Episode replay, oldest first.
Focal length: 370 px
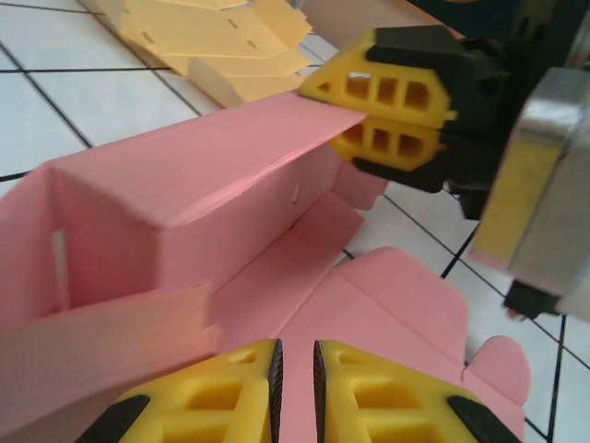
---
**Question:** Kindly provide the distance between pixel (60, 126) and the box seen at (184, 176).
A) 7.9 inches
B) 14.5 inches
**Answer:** A

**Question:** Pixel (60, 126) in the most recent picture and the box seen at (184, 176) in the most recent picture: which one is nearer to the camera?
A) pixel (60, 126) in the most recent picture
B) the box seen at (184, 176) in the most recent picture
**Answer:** B

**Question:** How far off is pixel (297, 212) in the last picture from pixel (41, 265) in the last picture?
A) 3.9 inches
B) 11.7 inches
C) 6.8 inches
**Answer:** C

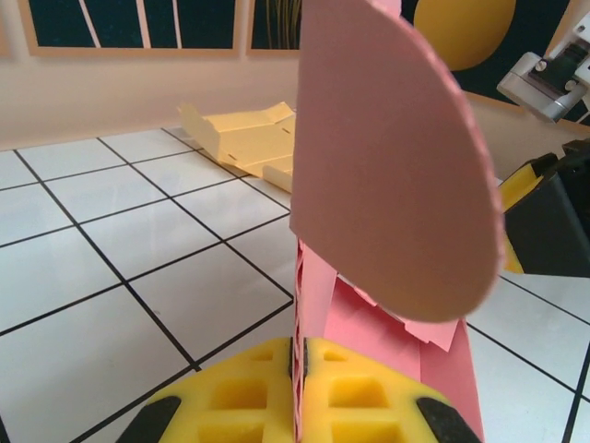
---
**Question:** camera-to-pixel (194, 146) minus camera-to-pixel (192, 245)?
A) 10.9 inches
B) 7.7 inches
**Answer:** B

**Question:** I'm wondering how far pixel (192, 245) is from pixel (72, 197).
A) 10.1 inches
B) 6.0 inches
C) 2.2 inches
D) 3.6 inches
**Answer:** B

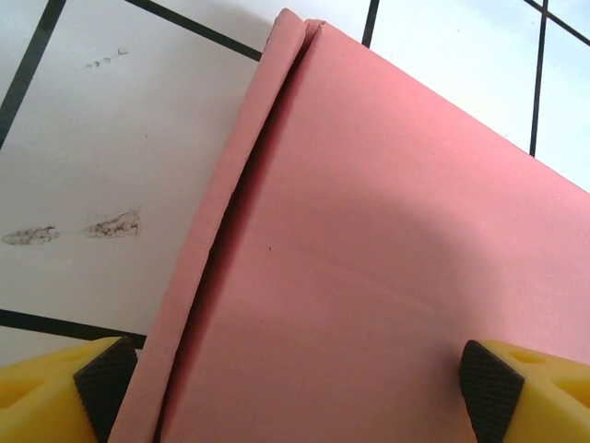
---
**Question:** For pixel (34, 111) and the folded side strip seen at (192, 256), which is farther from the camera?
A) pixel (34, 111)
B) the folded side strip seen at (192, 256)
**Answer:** A

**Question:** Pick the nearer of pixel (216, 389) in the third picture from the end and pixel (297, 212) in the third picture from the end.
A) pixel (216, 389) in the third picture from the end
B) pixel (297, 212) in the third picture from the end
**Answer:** A

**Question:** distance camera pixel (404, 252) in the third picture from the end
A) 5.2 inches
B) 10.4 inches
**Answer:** B

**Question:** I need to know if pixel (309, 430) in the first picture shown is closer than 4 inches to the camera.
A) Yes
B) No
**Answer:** B

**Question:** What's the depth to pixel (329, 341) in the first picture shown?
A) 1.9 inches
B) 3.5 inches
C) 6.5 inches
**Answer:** B

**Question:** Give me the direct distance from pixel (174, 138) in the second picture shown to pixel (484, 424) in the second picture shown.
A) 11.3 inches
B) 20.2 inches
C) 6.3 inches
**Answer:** B

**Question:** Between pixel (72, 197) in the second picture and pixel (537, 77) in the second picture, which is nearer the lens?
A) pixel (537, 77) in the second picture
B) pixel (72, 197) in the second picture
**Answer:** A

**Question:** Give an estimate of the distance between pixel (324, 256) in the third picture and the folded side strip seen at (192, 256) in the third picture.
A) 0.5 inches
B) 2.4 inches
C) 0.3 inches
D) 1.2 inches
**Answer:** D

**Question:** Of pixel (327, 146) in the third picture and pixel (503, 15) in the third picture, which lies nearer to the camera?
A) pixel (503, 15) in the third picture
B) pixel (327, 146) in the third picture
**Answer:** B

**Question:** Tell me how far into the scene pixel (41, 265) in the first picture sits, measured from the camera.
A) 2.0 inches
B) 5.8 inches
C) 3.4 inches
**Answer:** C

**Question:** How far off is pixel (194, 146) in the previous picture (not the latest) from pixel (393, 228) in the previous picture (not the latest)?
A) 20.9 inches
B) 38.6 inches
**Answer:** A

